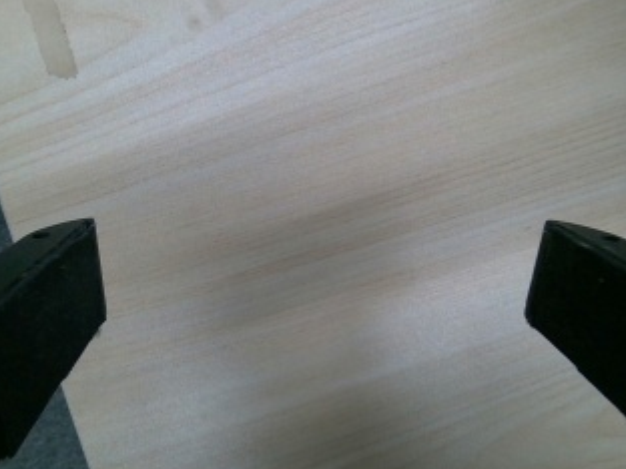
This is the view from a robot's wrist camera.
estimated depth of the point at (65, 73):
0.133 m.
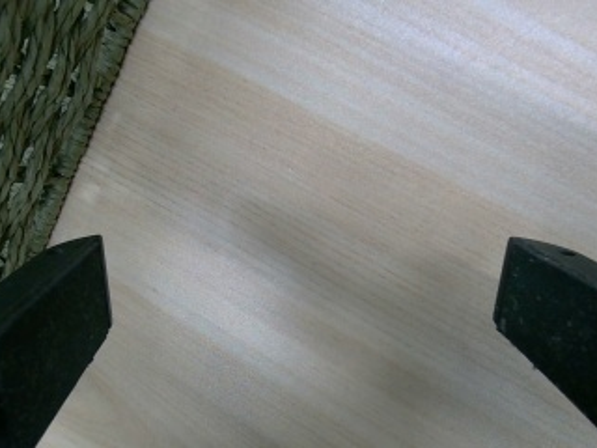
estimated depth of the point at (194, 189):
0.138 m.
